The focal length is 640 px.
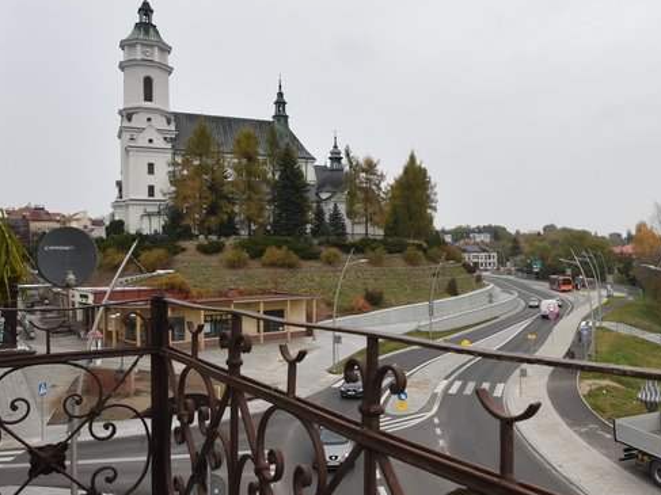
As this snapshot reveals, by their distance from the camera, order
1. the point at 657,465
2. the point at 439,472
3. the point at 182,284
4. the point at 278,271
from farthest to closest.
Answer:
the point at 278,271
the point at 182,284
the point at 657,465
the point at 439,472

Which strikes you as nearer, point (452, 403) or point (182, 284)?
point (452, 403)

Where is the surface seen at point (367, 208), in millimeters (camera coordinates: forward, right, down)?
(64853, 4036, -3945)

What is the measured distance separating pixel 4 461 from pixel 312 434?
61.1 feet

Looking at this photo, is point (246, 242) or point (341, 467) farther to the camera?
point (246, 242)

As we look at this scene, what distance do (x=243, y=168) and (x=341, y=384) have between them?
183ft

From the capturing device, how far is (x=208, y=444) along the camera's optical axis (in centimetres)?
286

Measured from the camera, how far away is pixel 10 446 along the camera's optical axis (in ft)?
64.7

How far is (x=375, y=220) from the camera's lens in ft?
215

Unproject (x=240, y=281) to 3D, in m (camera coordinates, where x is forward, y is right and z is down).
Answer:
(46.12, -6.03, 2.43)

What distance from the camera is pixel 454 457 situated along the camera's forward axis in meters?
1.63

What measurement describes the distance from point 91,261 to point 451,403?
10241mm

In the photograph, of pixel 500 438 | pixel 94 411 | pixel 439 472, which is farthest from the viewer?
pixel 94 411

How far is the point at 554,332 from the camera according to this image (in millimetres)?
27517

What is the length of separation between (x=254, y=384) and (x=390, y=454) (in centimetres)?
82

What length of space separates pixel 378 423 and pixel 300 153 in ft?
260

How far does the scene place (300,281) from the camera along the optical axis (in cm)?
4727

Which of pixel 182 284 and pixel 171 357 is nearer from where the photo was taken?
pixel 171 357

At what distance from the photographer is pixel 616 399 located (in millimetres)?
2772

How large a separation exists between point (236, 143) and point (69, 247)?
48245mm

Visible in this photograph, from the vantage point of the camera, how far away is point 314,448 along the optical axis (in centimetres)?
211

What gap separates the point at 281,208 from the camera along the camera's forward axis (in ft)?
191

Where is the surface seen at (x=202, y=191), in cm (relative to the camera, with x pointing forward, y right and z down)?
(5510, -1029, -460)
